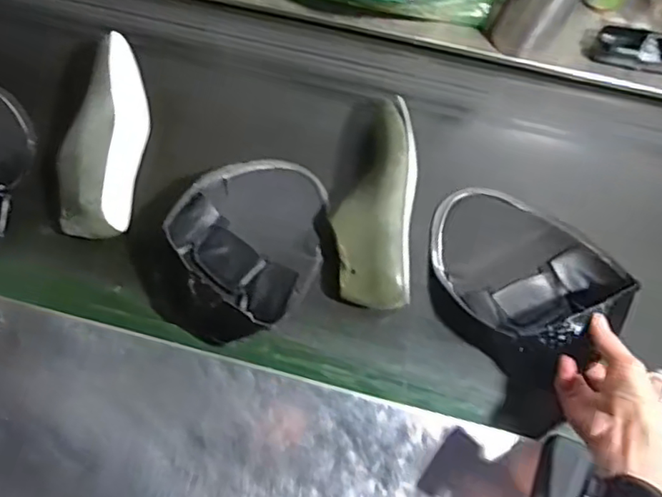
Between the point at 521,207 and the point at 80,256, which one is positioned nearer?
the point at 80,256

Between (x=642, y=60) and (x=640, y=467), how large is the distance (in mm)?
534

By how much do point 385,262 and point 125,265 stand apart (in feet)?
0.975

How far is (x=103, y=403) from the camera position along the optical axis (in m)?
0.553

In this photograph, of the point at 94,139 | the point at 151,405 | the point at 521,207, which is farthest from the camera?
the point at 521,207

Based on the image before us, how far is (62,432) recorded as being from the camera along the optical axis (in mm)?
537

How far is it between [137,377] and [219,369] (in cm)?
8.5

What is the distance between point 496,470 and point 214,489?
314 millimetres

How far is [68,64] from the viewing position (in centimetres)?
75.8

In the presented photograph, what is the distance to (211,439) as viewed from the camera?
1.857 ft

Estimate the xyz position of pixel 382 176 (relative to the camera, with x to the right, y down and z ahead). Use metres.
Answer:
(0.053, -0.080, 0.670)

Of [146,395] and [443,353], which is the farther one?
[443,353]

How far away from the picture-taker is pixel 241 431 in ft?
1.886

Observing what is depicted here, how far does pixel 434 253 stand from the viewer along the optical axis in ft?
2.349

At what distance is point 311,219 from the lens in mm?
701

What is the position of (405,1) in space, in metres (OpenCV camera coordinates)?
(0.085, -0.301, 0.730)

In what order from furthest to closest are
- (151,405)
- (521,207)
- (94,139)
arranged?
1. (521,207)
2. (94,139)
3. (151,405)

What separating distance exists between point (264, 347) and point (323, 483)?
0.487 ft

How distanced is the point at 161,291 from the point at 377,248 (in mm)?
244

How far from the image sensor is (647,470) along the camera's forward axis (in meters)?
0.521

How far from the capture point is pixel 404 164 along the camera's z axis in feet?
2.159

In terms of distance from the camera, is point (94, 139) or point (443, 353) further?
point (443, 353)

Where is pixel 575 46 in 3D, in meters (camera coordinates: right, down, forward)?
(0.324, -0.276, 0.855)
